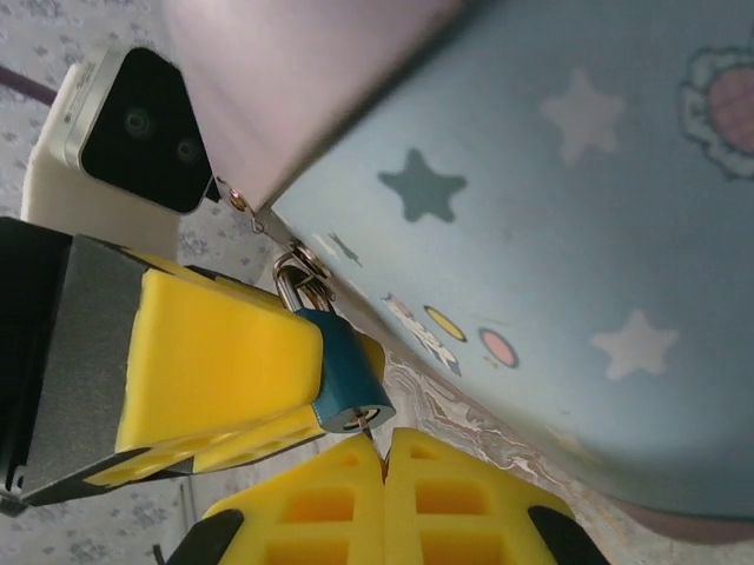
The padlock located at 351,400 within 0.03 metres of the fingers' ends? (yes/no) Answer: yes
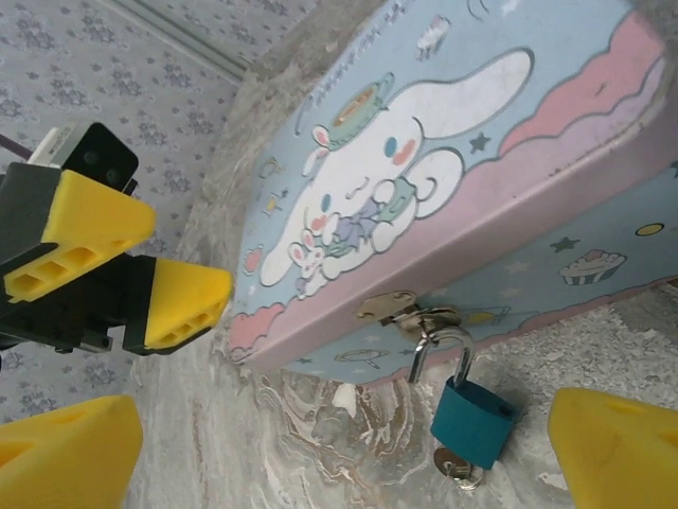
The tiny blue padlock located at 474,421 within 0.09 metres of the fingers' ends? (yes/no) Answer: yes
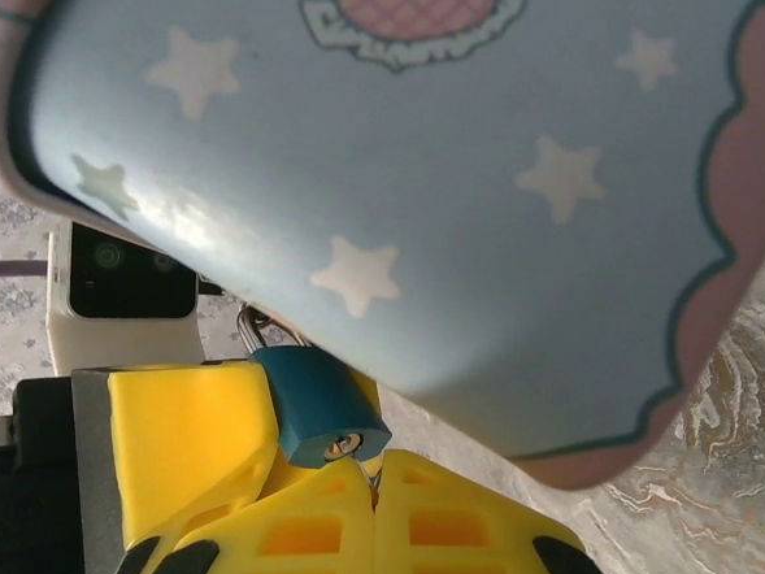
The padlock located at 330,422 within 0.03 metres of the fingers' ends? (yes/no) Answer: yes
